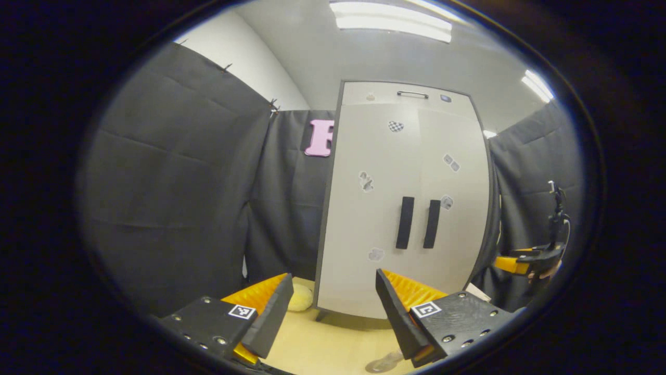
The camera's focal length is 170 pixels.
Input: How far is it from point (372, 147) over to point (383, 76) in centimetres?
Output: 226.8 centimeters
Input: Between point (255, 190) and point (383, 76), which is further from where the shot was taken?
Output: Point (383, 76)
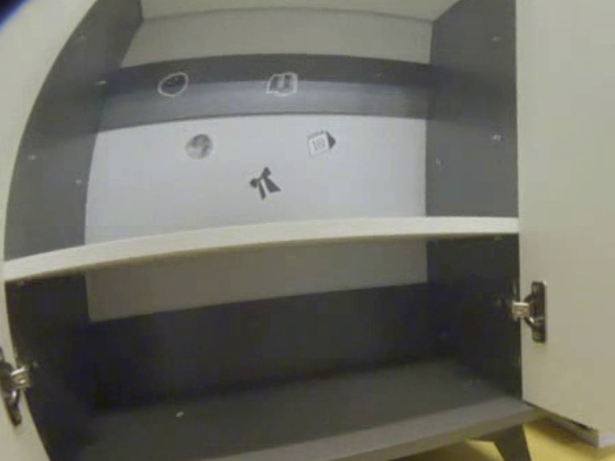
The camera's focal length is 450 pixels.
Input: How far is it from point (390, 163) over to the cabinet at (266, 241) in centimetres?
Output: 39.5 centimeters
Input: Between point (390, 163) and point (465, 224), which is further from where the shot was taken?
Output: Point (390, 163)
